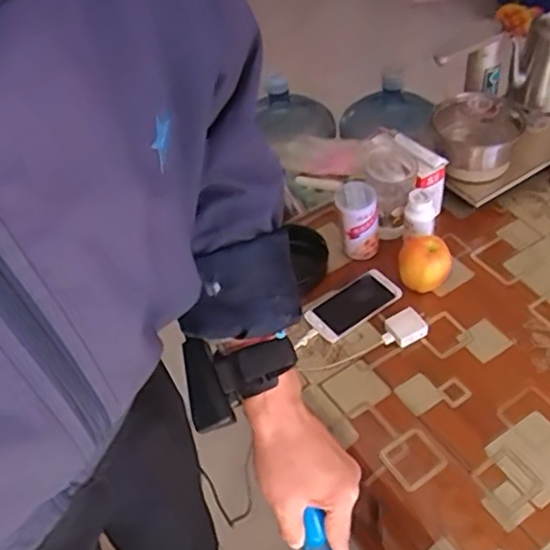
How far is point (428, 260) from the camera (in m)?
0.954
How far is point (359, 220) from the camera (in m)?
0.997
